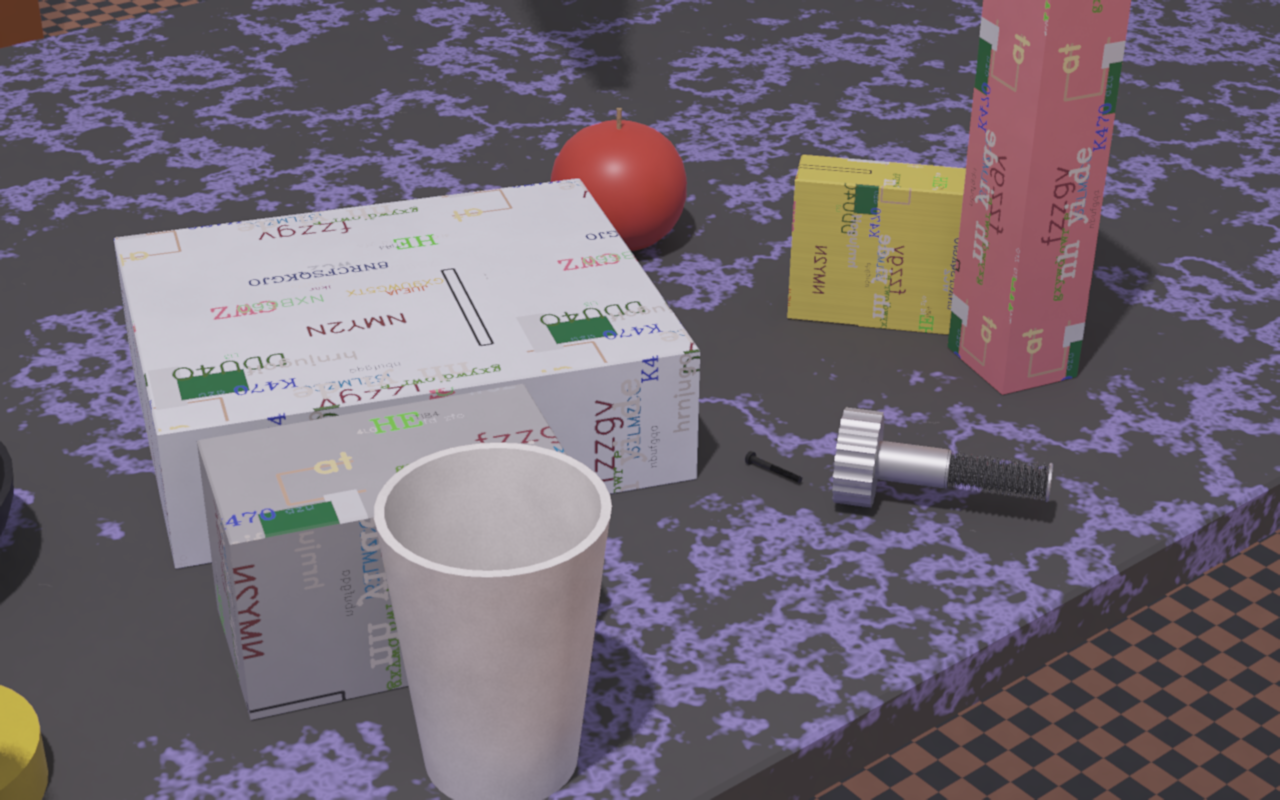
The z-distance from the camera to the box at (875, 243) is 0.904 m.
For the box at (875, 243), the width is 0.075 m.
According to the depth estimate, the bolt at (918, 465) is 0.785 m from the camera.
